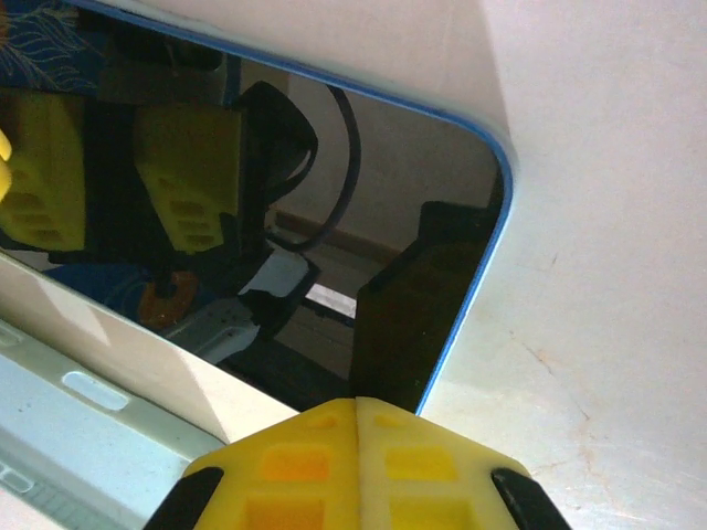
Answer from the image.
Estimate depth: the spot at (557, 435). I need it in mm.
around 97 mm
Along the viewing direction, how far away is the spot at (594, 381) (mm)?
around 90 mm
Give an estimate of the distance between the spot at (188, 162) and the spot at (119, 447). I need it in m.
around 0.105 m
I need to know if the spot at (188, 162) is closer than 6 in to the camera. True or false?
true
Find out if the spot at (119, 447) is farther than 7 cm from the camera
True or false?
true
